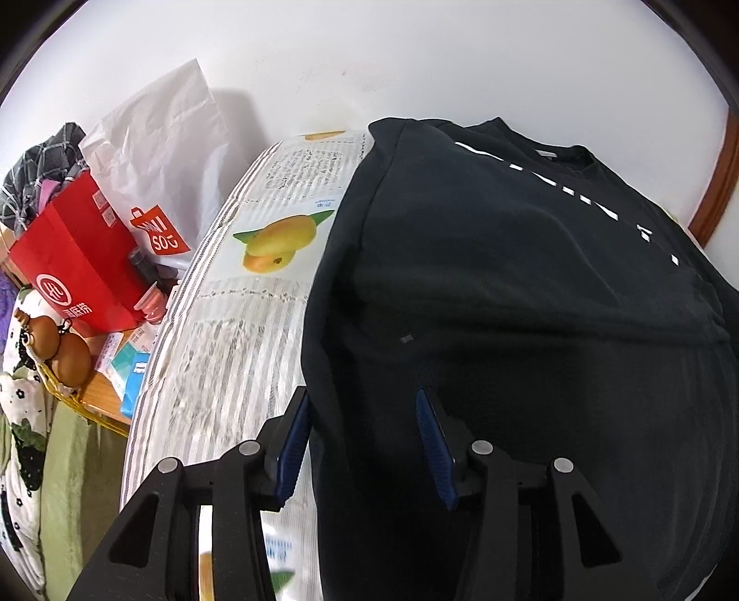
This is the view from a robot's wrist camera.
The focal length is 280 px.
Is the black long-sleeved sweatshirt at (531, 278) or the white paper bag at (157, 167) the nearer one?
The black long-sleeved sweatshirt.
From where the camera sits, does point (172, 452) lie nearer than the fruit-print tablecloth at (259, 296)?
Yes.
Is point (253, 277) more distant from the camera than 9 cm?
Yes.
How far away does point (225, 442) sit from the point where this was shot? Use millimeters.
126 mm.
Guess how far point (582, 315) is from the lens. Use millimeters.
157 mm.
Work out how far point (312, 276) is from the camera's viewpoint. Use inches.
7.3 in.
